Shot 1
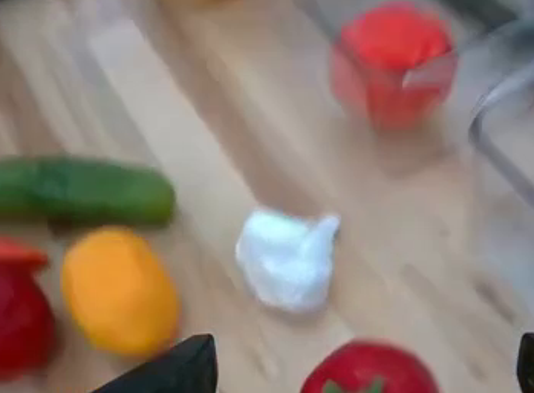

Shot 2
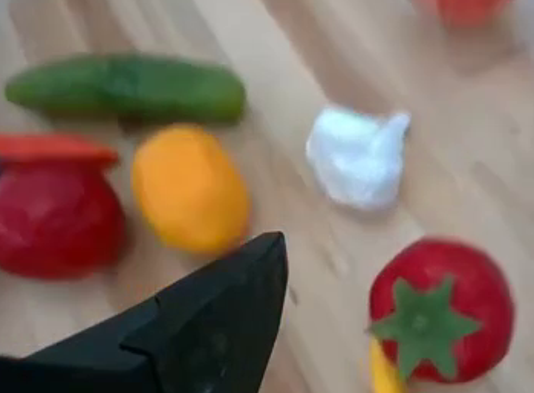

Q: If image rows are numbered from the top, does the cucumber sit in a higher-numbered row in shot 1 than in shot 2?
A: yes
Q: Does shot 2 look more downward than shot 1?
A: yes
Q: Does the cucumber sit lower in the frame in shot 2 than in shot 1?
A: no
